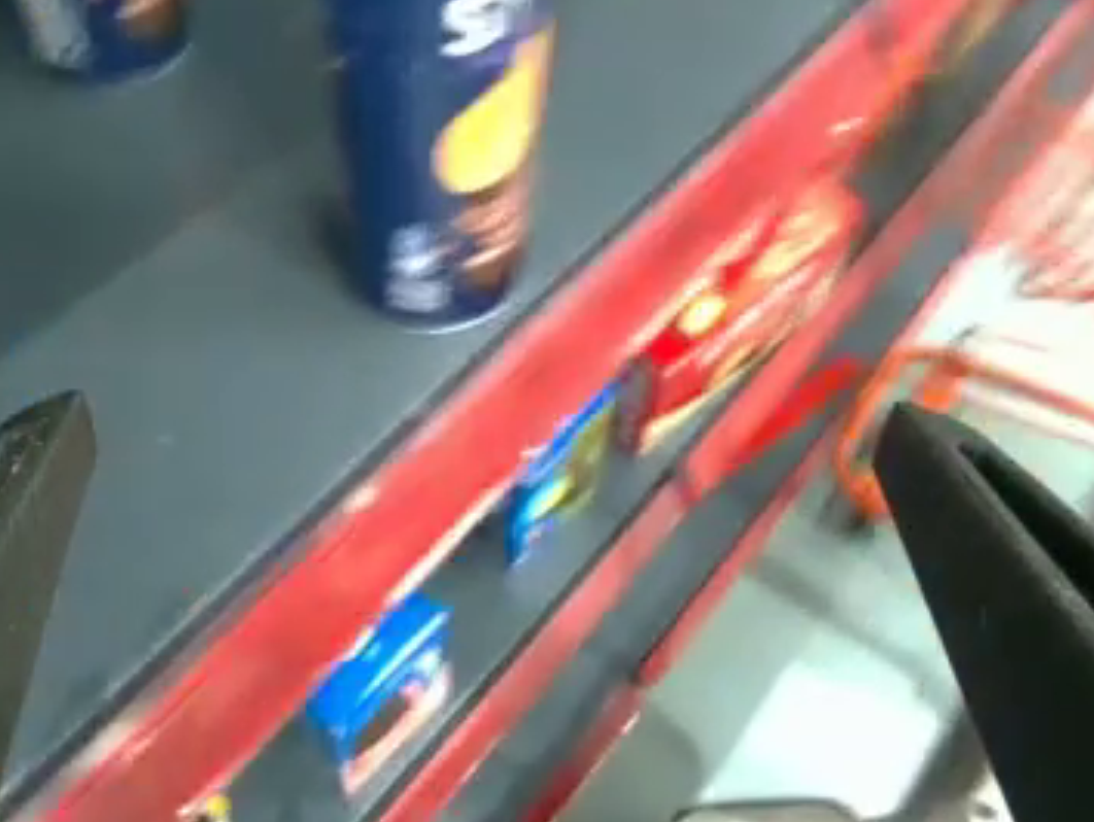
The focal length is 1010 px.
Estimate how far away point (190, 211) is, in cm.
37.9
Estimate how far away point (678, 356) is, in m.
0.729
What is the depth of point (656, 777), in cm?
116.5
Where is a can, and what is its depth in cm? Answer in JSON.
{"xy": [443, 29], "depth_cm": 24.7}
